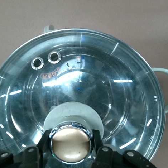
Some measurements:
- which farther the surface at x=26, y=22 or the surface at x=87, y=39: The surface at x=26, y=22
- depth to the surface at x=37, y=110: 209mm
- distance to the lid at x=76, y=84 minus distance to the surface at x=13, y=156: 96mm
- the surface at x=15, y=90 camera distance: 194mm
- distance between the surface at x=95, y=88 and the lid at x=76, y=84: 29mm
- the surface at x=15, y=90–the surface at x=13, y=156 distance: 107mm
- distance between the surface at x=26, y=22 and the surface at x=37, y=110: 202mm
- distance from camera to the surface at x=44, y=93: 205mm
